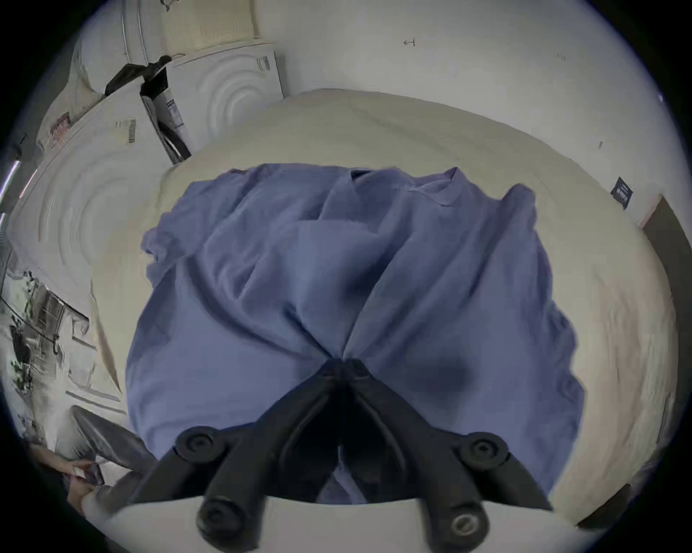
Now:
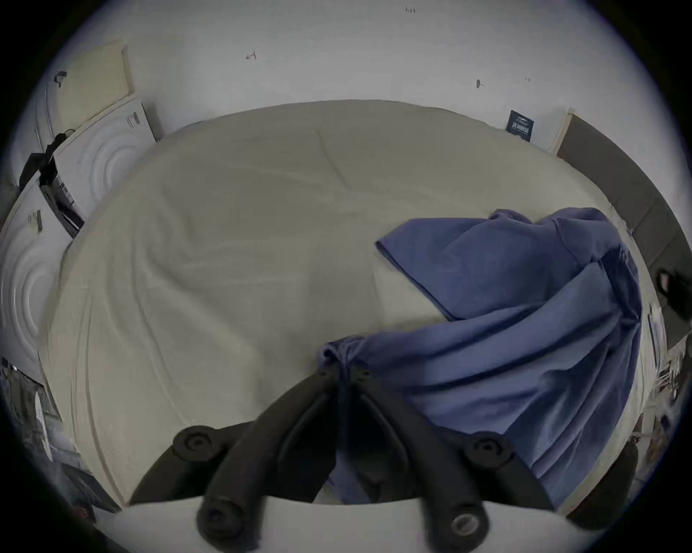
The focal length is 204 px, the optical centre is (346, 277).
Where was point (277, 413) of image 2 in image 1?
on the gripper
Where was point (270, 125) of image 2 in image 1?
[471, 133]
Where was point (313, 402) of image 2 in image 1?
on the gripper
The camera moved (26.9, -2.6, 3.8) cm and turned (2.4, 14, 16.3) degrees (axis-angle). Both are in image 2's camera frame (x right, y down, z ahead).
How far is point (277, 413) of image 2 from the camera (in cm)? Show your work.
In image 1: it moves with the camera, so can't triangulate
Depth ~ 6.2 cm
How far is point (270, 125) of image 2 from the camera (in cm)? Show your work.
In image 1: (471, 133)
Lens distortion: too large to triangulate
Depth ~ 36.4 cm
